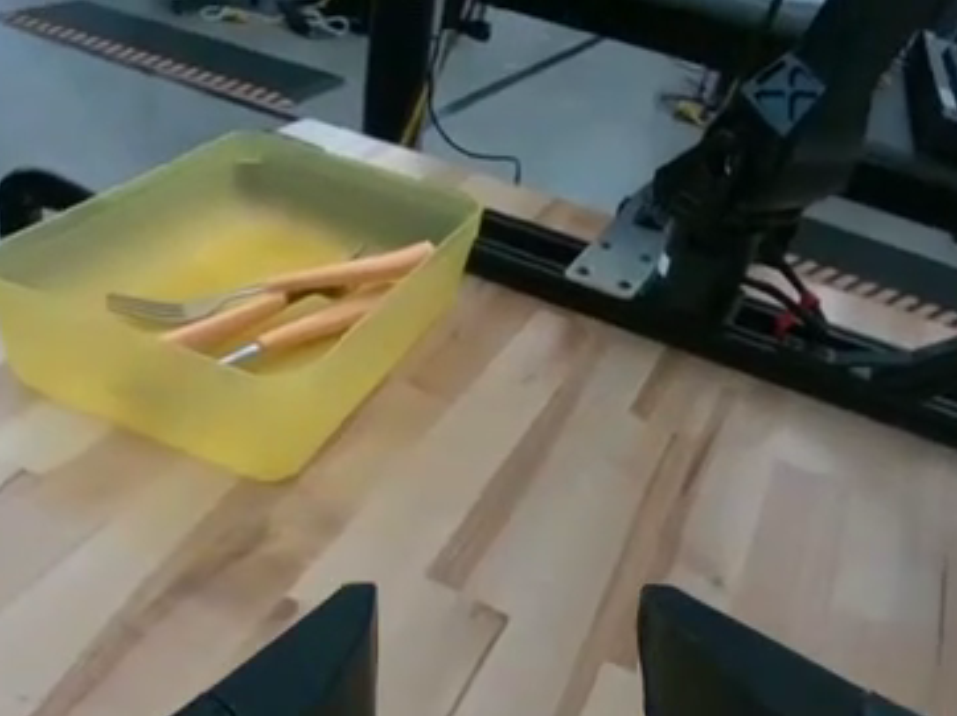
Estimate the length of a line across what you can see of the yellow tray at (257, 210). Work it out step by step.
Real size ≈ 21.1 cm
Edges: (22, 230), (405, 350)
Size in pixels = sqrt((405 - 22)^2 + (350 - 230)^2) = 401 px
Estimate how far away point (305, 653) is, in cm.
8.3
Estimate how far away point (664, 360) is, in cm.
55.9
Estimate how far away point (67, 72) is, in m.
3.263
